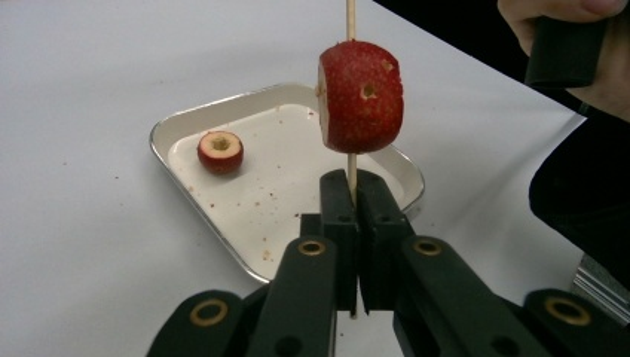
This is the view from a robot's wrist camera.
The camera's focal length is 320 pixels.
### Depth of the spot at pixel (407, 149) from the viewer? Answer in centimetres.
29 cm.

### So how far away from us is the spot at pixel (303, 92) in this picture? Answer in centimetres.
29 cm.

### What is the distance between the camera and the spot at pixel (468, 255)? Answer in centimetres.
22 cm.

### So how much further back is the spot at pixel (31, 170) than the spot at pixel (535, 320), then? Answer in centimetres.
13 cm.

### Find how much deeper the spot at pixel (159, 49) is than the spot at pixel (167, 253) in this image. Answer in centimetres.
13 cm.

